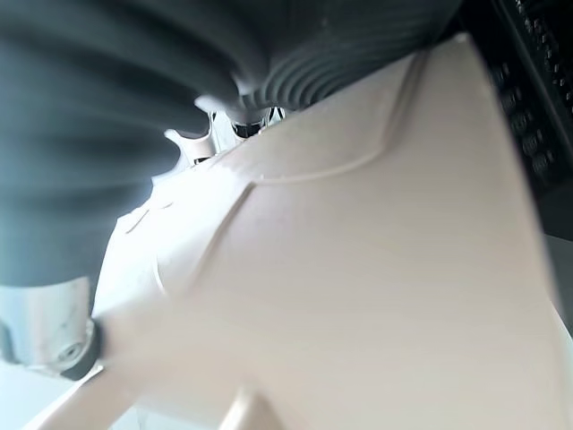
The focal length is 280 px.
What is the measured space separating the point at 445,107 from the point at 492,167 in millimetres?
23

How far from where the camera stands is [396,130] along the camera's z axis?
0.086 m

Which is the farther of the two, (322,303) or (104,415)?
(104,415)

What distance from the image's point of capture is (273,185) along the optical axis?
9.4 centimetres

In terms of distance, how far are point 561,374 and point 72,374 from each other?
0.155 meters

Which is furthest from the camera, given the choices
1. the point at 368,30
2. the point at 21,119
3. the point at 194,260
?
the point at 194,260

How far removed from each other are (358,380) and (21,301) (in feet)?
0.328

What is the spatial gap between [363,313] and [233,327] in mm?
47

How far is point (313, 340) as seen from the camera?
0.079 metres

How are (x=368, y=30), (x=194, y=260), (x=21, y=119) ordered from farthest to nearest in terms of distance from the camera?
1. (x=194, y=260)
2. (x=368, y=30)
3. (x=21, y=119)

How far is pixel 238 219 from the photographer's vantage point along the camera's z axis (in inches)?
3.76

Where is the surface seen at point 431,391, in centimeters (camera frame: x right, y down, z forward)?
(3.8, 3.8, 6.8)

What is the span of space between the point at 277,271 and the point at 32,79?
71 millimetres

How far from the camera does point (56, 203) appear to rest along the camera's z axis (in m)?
0.071

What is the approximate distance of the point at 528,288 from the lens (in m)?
0.067

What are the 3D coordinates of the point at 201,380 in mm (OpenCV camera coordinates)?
(-28, 59, 113)

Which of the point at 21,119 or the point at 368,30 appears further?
the point at 368,30

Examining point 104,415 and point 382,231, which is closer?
point 382,231

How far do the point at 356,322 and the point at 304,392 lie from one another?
0.027m

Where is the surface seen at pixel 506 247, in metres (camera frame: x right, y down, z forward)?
(0.059, 0.004, 0.072)

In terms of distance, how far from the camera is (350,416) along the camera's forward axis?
0.075 meters

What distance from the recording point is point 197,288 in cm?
10.3

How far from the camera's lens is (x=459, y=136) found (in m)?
0.085
